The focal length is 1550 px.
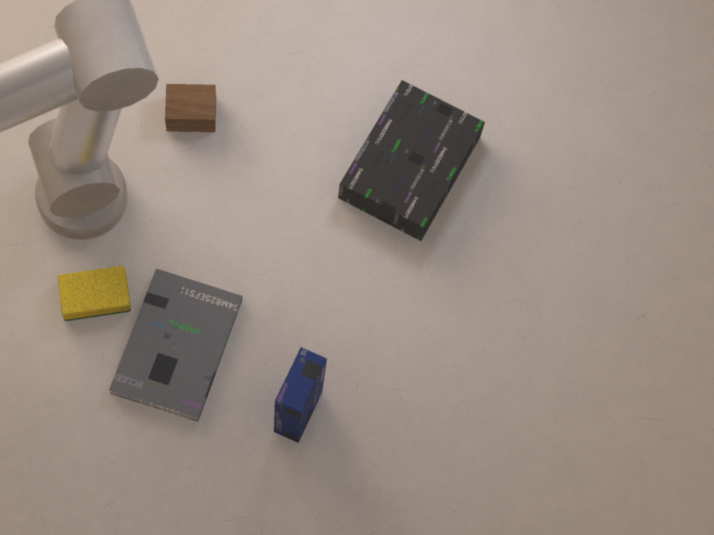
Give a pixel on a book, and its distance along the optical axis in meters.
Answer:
(176, 345), 2.359 meters

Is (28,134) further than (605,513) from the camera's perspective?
Yes

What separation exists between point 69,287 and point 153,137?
0.295 metres

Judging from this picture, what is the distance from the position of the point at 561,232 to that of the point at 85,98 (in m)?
0.837

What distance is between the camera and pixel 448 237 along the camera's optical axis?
2467mm

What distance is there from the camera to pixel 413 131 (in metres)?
2.463

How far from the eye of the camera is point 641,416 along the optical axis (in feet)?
7.817

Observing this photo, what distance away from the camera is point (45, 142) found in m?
2.297

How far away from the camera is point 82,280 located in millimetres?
2374

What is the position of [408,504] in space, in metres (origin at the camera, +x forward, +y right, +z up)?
(2.314, 0.077, -0.354)

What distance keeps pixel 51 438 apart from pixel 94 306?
20.9cm

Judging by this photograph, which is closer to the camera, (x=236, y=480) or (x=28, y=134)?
(x=236, y=480)

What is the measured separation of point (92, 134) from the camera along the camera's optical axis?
7.124ft

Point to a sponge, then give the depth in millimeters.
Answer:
[94,293], 2368 millimeters

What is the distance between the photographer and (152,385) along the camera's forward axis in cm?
233.5

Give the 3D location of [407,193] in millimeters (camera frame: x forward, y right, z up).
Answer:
(2425, 79, 116)

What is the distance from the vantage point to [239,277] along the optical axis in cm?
242.3

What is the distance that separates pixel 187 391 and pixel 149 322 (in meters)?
0.124

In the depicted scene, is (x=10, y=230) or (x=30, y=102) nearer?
(x=30, y=102)
